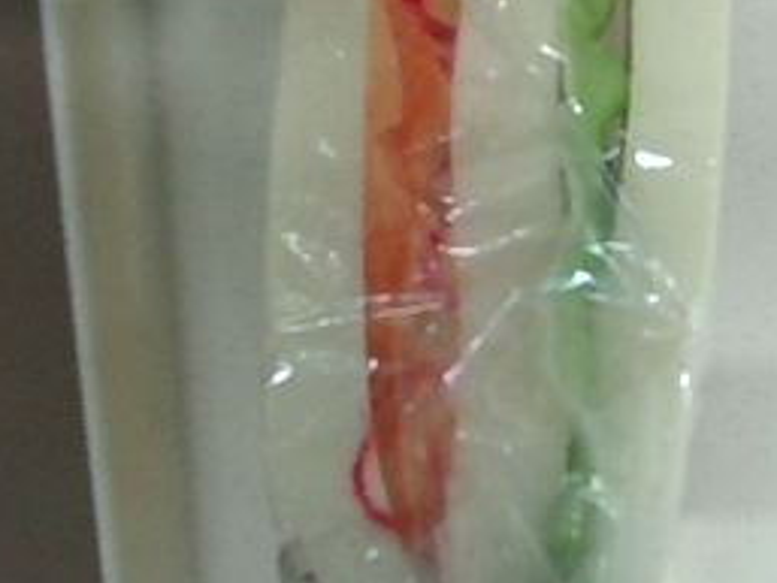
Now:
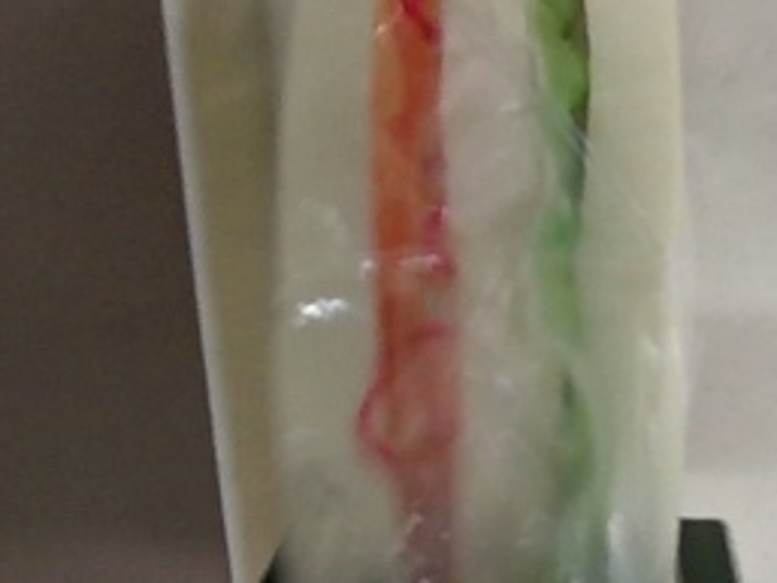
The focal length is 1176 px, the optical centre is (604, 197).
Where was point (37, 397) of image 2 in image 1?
out of view
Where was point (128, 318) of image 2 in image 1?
[9, 416]
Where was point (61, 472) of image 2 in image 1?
out of view
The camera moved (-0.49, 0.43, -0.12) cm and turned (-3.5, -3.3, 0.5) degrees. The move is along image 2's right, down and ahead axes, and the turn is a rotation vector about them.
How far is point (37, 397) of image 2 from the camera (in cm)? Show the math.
In image 1: out of view, so can't triangulate
Depth by eye ~ 20.9 cm
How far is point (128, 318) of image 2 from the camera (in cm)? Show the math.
In image 1: (9, 416)
Lens distortion: small
Corrected for the turn = (9, 416) rotated by (3.5, 3.3, -0.5) degrees = (98, 342)
Disparity in x = 98 - 128 = -30 px
Pixels from centre = 98 - 604 = -506 px
Depth = (focal length * move right - pixels from centre * move ahead) / disparity = (1176 * (-0.49) - (-506) * (-0.12)) / (-30) = (-576.24 - 60.72) / (-30) = -636.96 / (-30) = 21.2 cm
